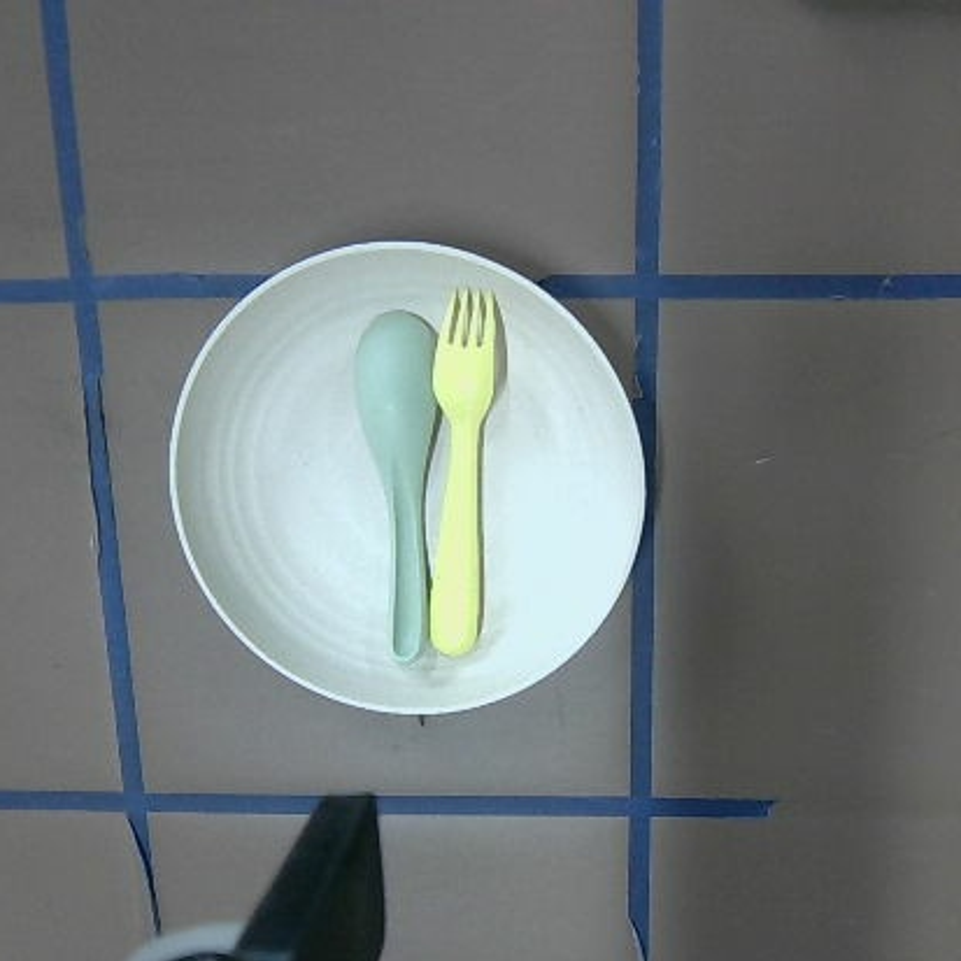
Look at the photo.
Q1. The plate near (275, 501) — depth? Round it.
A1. 48 cm

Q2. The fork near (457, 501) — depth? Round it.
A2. 47 cm

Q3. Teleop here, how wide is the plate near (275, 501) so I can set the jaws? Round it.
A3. 20 cm

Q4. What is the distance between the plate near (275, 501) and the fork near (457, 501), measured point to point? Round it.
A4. 8 cm

